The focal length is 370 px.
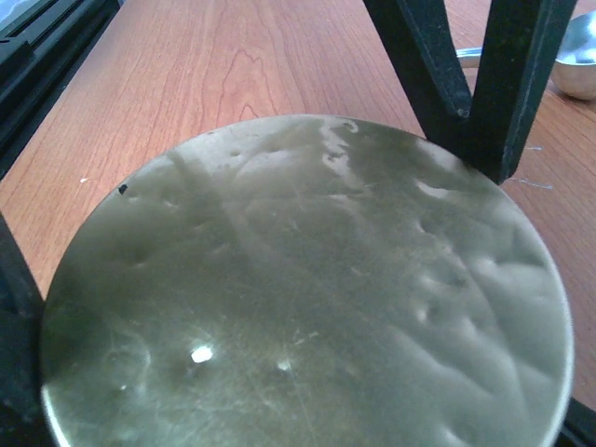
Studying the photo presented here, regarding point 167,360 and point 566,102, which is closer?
point 167,360

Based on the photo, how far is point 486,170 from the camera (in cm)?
7.7

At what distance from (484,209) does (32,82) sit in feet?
1.134

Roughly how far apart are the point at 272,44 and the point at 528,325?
29.4 centimetres

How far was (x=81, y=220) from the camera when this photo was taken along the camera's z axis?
0.522 feet

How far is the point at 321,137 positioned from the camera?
82mm

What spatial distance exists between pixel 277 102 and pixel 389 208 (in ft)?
0.587

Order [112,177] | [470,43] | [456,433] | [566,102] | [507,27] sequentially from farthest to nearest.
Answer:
1. [470,43]
2. [566,102]
3. [112,177]
4. [507,27]
5. [456,433]

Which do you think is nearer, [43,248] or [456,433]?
[456,433]

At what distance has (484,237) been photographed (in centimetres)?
6.1

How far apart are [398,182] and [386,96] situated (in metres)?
0.182

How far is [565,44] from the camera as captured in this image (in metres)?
0.227

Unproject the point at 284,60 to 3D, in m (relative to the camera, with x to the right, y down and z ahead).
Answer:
(-0.010, -0.122, 0.272)

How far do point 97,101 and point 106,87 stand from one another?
2.0cm

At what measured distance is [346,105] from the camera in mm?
225

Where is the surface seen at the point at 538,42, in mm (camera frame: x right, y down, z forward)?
(41, -31, 61)

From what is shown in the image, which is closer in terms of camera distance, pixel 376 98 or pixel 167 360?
pixel 167 360

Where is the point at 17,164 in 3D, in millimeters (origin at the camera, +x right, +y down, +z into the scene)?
(-145, -30, 187)

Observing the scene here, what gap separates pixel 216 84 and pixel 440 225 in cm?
22.1

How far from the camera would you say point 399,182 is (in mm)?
72

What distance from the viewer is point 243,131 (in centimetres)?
8.4

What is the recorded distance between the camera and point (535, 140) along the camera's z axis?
7.85 inches

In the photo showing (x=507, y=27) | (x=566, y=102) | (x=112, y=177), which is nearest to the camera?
(x=507, y=27)
